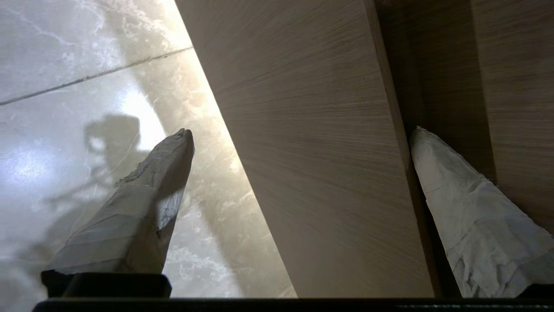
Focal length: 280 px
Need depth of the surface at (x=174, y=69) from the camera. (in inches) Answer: Its depth is about 20.3 in.
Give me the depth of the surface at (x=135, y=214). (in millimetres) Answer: That's 74 mm.
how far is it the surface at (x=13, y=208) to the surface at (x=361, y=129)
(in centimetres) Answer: That's roughly 55.0 cm.
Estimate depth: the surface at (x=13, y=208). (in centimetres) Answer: Somewhere near 43.6 cm.
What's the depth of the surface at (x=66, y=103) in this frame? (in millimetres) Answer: It's roughly 451 mm from the lens.
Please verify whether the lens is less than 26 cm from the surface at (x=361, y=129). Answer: Yes.
